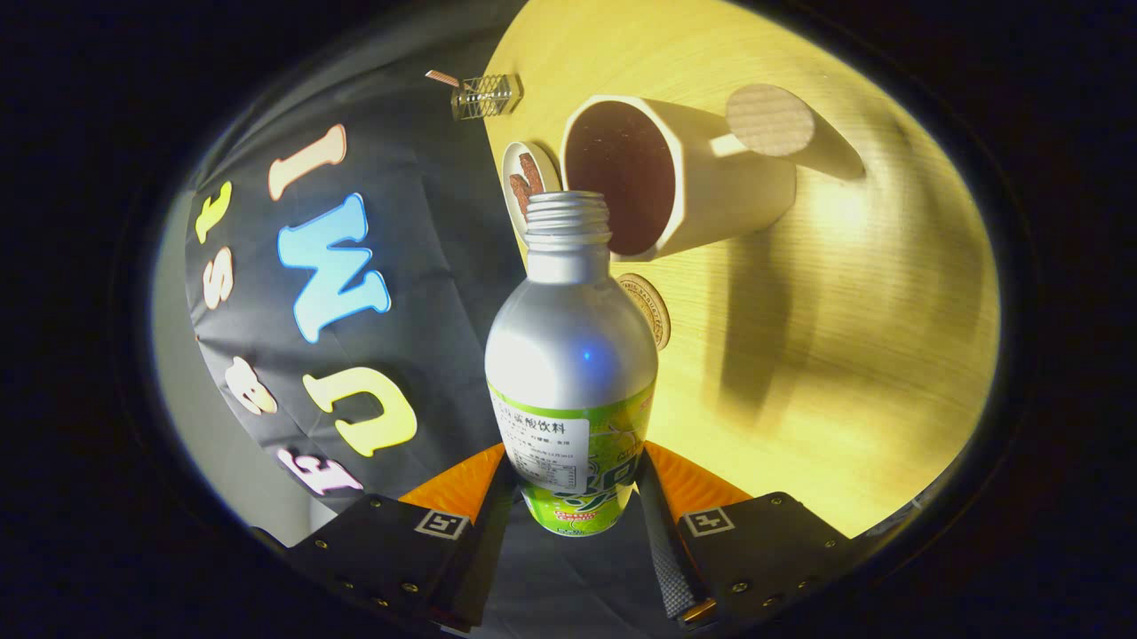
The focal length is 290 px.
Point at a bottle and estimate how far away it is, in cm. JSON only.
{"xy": [570, 347], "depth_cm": 8.2}
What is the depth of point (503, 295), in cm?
70.1
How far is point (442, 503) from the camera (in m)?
0.081
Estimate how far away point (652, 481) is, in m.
0.105
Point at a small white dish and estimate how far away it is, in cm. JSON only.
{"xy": [511, 158], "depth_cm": 39.9}
